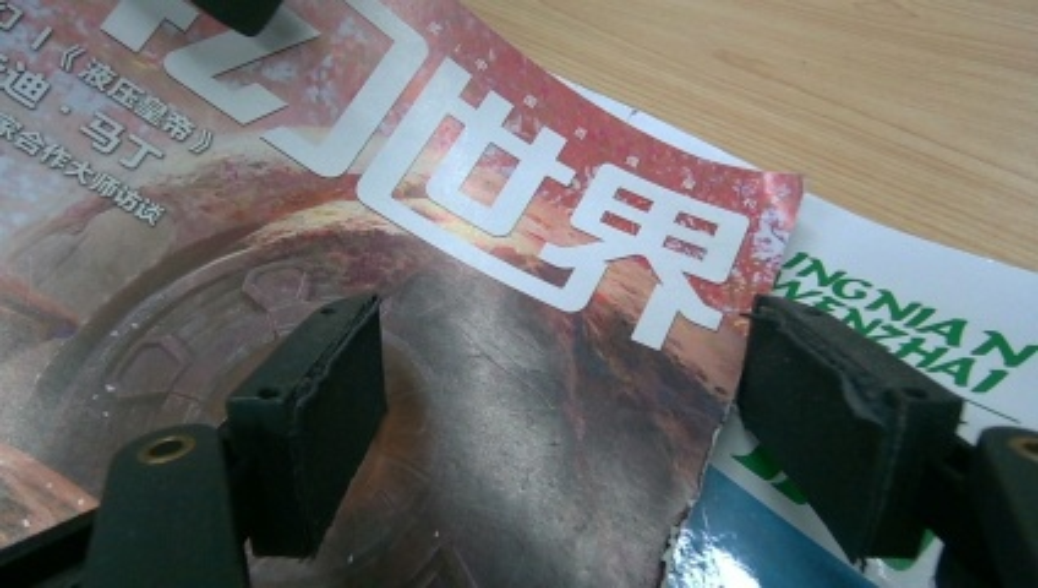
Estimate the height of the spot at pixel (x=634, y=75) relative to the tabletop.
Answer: about 0mm
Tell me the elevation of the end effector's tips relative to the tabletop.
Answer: about 23mm
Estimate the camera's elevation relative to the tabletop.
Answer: about 121mm
